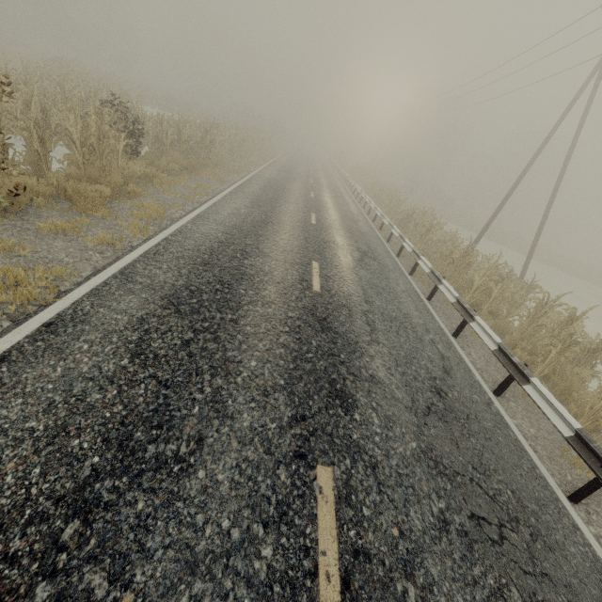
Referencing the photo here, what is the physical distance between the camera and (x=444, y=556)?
2840 mm

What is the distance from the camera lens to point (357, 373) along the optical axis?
4.73 meters

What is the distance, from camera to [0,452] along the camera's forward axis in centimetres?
239

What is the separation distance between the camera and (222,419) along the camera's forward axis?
324 centimetres

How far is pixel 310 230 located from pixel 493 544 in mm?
9335

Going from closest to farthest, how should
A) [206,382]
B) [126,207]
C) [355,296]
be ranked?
[206,382] → [355,296] → [126,207]

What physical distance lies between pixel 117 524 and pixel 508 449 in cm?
515

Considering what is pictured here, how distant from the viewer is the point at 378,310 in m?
7.06

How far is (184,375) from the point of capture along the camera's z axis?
3.58 meters

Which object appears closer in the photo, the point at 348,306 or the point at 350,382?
the point at 350,382

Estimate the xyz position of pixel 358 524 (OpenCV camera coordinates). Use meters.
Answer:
(0.54, 2.08, 2.80)

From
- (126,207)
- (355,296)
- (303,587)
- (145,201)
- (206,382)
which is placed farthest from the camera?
(145,201)

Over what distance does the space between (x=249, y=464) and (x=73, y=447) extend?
153cm

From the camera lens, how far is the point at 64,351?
11.1 feet

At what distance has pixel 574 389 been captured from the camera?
22.2 ft

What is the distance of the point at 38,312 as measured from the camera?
3.78m

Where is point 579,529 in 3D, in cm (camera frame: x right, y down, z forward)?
(353, 289, 381)

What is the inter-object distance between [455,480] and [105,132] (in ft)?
35.1

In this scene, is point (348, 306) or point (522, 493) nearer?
point (522, 493)

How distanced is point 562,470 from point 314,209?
12.3m

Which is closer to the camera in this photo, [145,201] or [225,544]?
[225,544]
